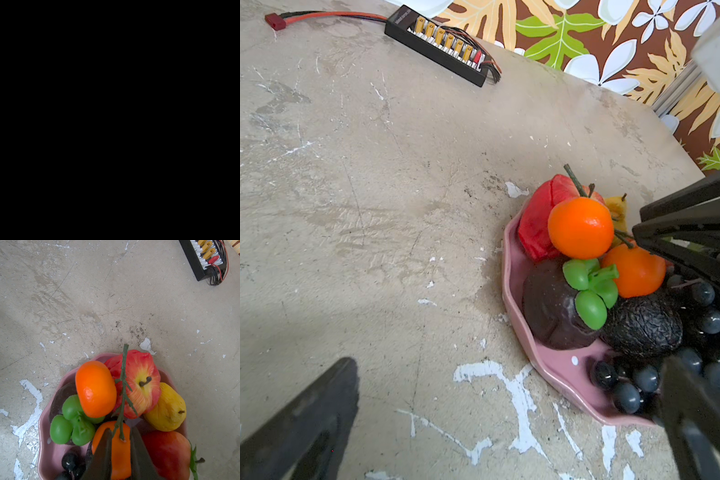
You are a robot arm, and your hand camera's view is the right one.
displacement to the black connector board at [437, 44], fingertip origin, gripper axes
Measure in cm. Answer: Should be 9.4 centimetres left, 8.0 centimetres up and 39.1 centimetres forward.
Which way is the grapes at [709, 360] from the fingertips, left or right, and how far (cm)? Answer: Close to 14.4 centimetres right.
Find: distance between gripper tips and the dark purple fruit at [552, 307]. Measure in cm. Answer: The fingertips are 10.9 centimetres from the dark purple fruit at [552, 307].
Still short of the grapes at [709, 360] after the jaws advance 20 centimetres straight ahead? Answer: no
